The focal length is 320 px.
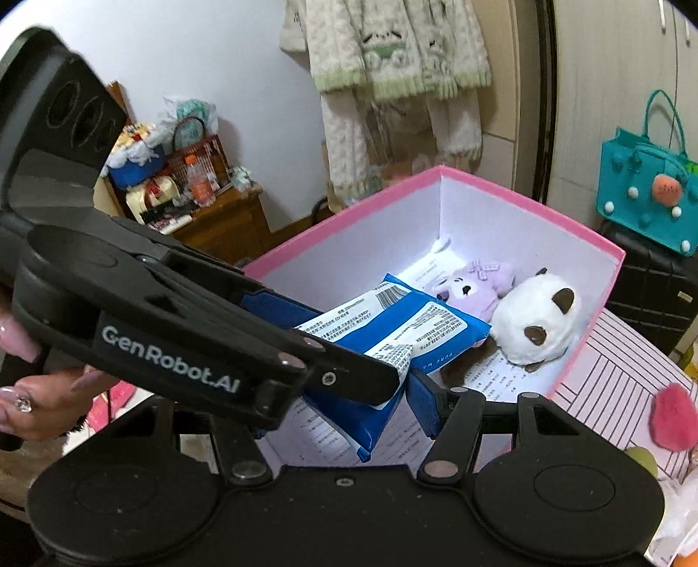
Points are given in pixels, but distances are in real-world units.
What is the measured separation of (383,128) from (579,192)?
873mm

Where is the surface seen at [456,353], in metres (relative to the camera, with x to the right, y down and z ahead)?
(0.060, 0.026, 0.165)

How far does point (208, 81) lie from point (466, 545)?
1.40 m

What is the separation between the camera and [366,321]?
6.53 inches

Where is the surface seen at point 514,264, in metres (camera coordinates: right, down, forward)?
(0.170, -0.038, 0.290)

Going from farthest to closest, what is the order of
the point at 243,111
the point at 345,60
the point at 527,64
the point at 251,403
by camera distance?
the point at 243,111, the point at 527,64, the point at 345,60, the point at 251,403

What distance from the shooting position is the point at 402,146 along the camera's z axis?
1246mm

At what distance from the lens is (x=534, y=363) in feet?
0.81

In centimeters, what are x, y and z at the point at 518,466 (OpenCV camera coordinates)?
(3.4, 3.2, 5.1)

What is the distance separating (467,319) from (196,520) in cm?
16.8

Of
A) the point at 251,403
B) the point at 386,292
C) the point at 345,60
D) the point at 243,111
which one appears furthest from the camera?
the point at 243,111

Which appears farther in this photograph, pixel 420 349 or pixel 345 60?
pixel 345 60

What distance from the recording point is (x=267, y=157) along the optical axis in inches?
51.00

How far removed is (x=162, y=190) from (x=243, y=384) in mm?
1108

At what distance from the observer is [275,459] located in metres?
0.23

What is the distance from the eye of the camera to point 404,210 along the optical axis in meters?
0.30

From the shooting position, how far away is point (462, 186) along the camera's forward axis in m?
0.30

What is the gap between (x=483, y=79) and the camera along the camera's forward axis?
734mm

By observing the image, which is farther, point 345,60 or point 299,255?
point 345,60

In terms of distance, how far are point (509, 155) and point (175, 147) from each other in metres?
1.20

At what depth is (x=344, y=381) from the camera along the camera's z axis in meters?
0.11

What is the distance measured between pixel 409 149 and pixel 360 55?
2.012ft

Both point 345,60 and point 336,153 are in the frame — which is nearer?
point 345,60
